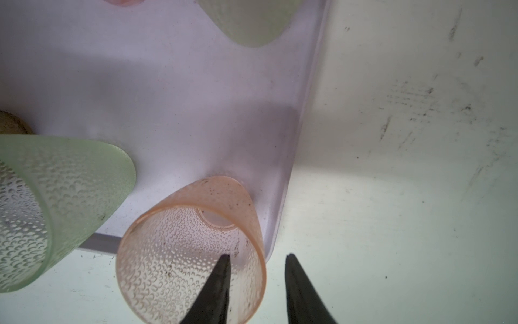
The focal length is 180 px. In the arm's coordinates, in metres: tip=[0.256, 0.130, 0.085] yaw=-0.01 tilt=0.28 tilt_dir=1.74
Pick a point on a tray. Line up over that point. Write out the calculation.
Tray: pixel (137, 78)
Spot straight below the gripper: (259, 204)
Offset right in the picture ≈ -0.094 m
Offset up in the picture ≈ 0.097 m
Picture right, in the arm's axes = (cos(yaw), sin(yaw)) = (cos(-0.01), sin(-0.01)) = (1.000, -0.010)
Picture up, in the arm's axes = (-sin(yaw), cos(yaw)) = (0.010, 1.000)
Move = offset right * picture right + offset up * picture up = -0.094 * (1.000, -0.010) + 0.097 * (0.010, 1.000) = (-0.093, 0.098) m
Target = tip + move = (0.256, 0.130) + (-0.093, 0.098) = (0.163, 0.228) m
Length of the move = sqrt((-0.093)^2 + 0.098^2) = 0.135 m
Lined up to begin with (within 0.02 m)? 0.135 >= 0.02, so no
